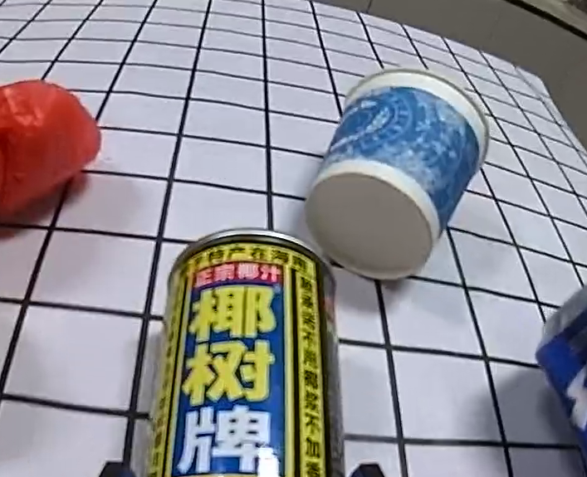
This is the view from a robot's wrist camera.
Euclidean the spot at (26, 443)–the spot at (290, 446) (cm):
8.7
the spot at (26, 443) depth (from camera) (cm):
12.7
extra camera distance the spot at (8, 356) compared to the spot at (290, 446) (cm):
4.7
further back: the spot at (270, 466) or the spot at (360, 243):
spot at (360, 243)
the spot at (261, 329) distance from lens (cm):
11.7
